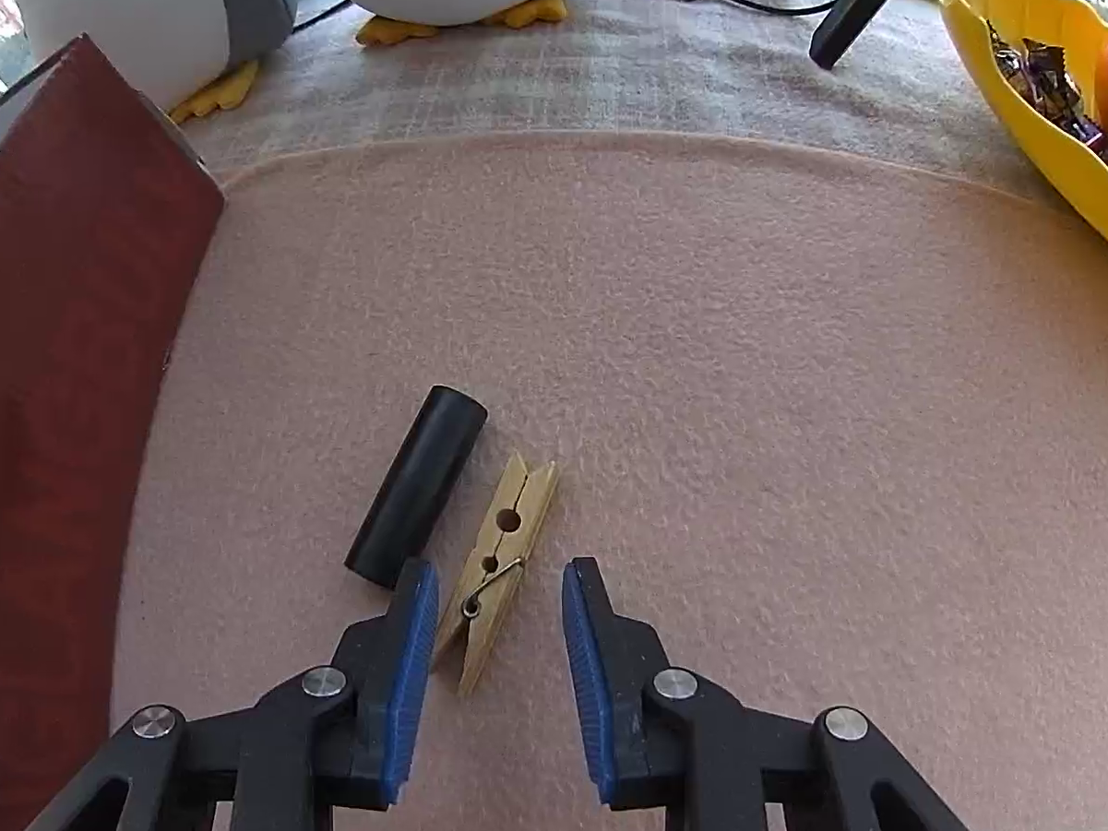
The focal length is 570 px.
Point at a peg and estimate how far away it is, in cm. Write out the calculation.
Location: (497, 572)
Edge pixels: (466, 560), (521, 583)
Size in the image = sqrt((521 - 466)^2 + (583 - 560)^2) = 60 px
Actual size ≈ 1.4 cm
Depth = focal length * actual size / size in the image = 570 * 1.4 / 60 = 13.3 cm
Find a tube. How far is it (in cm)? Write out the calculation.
Location: (418, 484)
Edge pixels: (370, 582), (463, 393)
Size in the image = sqrt((463 - 370)^2 + (582 - 393)^2) = 211 px
Actual size ≈ 5.2 cm
Depth = focal length * actual size / size in the image = 570 * 5.2 / 211 = 14.0 cm
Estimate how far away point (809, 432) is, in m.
0.135
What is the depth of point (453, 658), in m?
0.134
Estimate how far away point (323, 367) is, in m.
0.171
